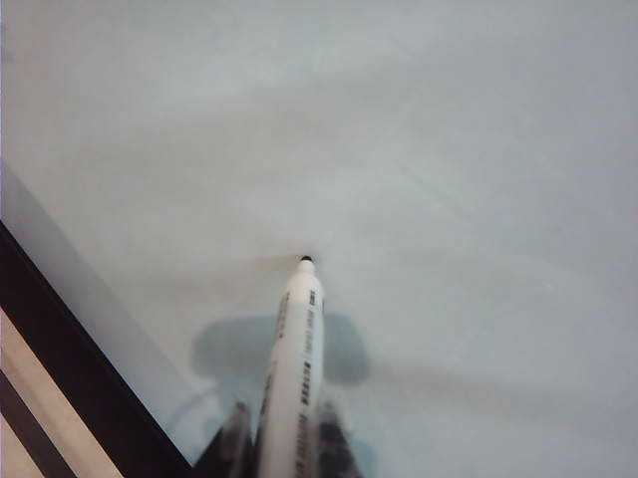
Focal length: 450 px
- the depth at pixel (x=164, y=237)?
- around 26.7 centimeters
